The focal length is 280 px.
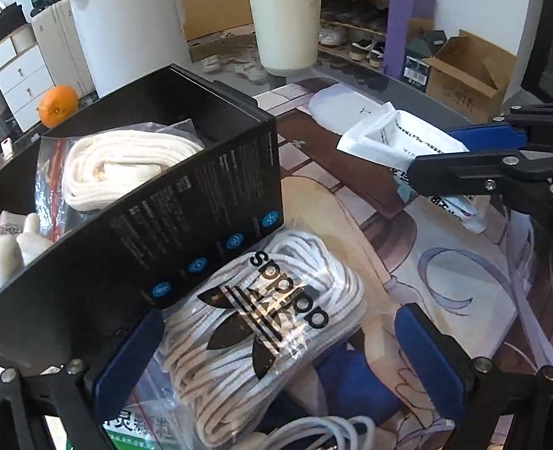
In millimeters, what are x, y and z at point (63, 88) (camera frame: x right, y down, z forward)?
(-296, -189, 268)

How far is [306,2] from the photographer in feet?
0.725

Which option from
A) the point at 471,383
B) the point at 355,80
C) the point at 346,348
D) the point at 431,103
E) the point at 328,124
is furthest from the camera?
the point at 355,80

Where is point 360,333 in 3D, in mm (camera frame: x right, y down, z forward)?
(40, 53, 124)

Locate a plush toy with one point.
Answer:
(10,255)

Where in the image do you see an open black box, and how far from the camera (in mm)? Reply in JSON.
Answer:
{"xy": [123, 218], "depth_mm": 85}

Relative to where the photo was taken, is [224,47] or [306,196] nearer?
[306,196]

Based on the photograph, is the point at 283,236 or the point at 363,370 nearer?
the point at 363,370

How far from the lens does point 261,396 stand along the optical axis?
90 mm

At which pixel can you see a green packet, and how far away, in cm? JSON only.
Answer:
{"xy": [137, 437], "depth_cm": 9.3}

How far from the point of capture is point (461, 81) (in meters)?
0.804

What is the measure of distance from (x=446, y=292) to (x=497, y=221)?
0.081 meters

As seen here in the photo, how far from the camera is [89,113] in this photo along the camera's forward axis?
5.55 inches

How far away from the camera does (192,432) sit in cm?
9.8

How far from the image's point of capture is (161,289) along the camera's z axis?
0.393 feet

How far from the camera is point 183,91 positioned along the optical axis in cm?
15.5

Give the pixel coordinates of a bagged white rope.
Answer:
[123, 168]

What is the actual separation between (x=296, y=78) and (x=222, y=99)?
0.208 meters

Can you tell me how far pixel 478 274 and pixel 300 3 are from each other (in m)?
0.287

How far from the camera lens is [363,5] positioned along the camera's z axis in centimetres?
116.4

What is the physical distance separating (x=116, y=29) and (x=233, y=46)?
23.0cm
